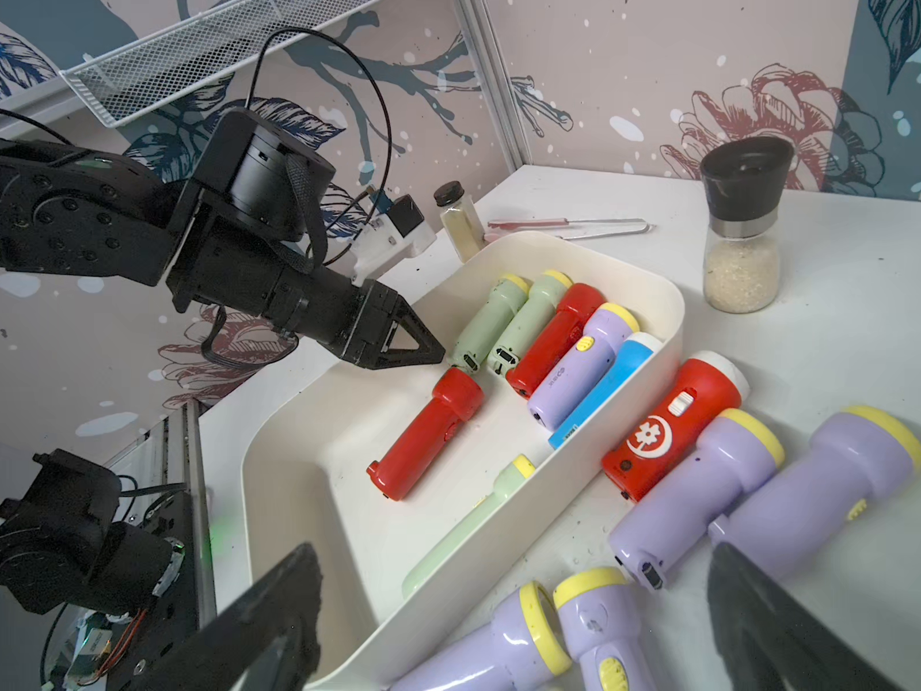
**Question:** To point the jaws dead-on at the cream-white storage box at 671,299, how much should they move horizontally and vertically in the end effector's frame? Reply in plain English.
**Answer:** The alignment correction needed for the cream-white storage box at 671,299 in the gripper frame is 123 millimeters right and 22 millimeters down.

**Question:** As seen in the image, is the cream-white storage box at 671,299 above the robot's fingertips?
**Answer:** Yes.

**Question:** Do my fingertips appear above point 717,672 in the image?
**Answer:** Yes.

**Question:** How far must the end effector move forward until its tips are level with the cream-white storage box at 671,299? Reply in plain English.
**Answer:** Counting only the direction the gripper points, the cream-white storage box at 671,299 is ahead of the jaw tips by 229 millimeters.

